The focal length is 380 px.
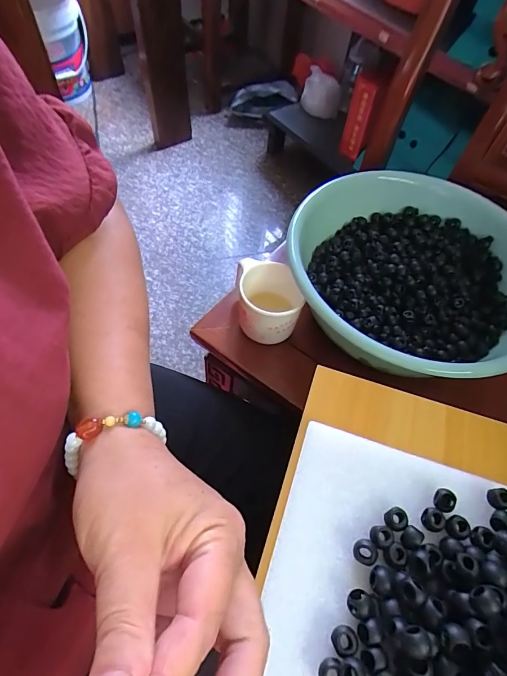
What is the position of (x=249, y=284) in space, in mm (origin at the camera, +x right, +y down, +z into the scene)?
(-5, -69, 493)

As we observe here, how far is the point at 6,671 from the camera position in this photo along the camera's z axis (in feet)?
0.71

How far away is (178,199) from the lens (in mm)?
1381

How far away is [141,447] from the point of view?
199 mm

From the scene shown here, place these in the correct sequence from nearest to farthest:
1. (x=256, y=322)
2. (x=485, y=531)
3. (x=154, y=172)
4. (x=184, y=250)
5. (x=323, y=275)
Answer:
(x=485, y=531)
(x=256, y=322)
(x=323, y=275)
(x=184, y=250)
(x=154, y=172)

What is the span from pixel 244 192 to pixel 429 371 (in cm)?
126.8

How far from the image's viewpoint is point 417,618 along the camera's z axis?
23.3 centimetres

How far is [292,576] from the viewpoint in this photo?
0.846 ft

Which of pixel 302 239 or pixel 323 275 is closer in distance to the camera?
pixel 323 275

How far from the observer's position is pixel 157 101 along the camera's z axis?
5.927 ft

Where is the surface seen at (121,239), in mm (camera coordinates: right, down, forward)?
(-104, -78, 302)

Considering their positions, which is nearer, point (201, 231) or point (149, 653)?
point (149, 653)

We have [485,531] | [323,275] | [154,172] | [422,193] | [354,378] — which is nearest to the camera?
[485,531]

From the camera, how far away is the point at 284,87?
2.21 m

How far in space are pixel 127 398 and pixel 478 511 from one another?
269 millimetres

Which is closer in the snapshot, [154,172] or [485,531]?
[485,531]

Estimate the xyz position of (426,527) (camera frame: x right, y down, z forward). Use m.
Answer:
(0.124, 0.136, 0.276)

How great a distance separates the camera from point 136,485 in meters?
0.18

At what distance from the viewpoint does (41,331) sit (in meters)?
0.20

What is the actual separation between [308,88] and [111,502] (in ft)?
7.93

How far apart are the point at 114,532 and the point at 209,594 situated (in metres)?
0.05

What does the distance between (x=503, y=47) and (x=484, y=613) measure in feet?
2.66

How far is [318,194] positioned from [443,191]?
20.0 centimetres
